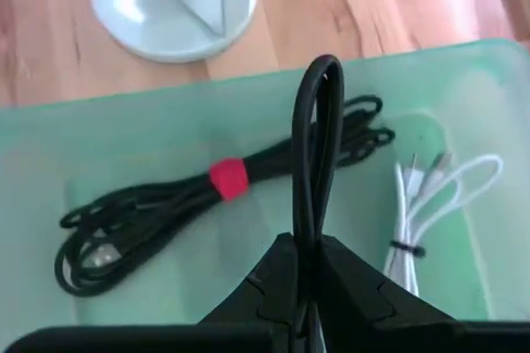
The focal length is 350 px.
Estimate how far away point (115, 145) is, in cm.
20.8
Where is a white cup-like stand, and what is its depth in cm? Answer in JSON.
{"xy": [173, 30], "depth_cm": 21.1}
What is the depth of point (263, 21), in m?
0.226
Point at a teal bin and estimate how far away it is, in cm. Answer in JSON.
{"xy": [42, 156], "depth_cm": 20.4}
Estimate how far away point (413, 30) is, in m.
0.232
